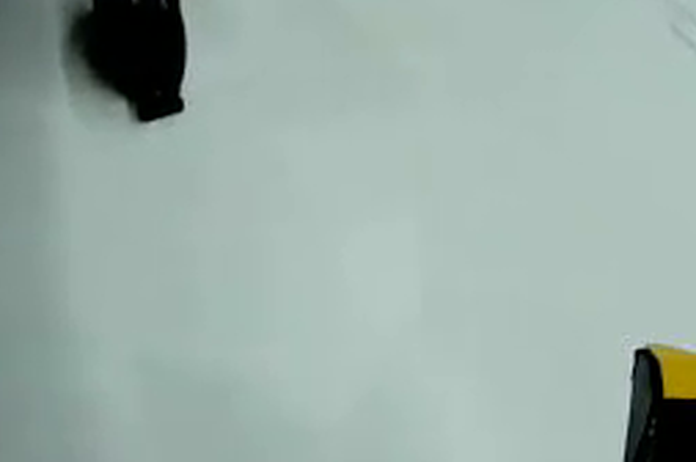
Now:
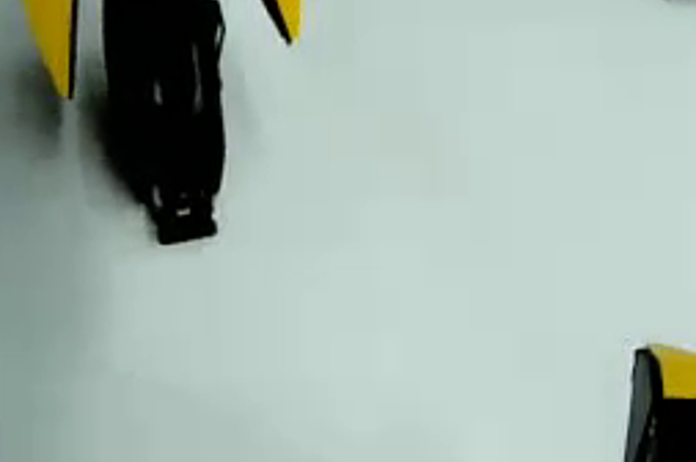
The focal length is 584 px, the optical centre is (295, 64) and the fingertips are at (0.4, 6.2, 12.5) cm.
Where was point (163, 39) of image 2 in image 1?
out of view
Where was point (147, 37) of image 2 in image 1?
out of view
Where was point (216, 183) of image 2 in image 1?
[181, 71]
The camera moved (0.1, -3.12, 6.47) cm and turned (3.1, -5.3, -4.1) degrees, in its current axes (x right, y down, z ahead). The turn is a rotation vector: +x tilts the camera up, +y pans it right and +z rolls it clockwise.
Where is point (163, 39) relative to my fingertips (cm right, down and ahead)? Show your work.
In image 1: out of view, so can't triangulate
Depth by eye ≈ 22.1 cm
Right of the camera = (x - centre x) × depth / focal length = (163 - 295) × 22.1 / 584 = -5.0 cm
Down from the camera = (y - centre y) × depth / focal length = (39 - 64) × 22.1 / 584 = -0.9 cm
Offset = (right, down, depth) - fingertips = (-5.0, -0.9, 22.1) - (0.4, 6.2, 12.5) = (-5.4, -7.1, 9.6) cm
Would closing now pinch that exact spot? no
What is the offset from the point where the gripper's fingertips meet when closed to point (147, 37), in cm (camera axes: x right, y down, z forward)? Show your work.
In image 1: out of view, so can't triangulate
Depth by eye ≈ 22.2 cm
Right of the camera ≈ -5.8 cm
Down from the camera ≈ -1.1 cm
Offset = (right, down, depth) - fingertips = (-5.8, -1.1, 22.2) - (0.4, 6.2, 12.5) = (-6.2, -7.3, 9.7) cm
Would closing now pinch that exact spot? no
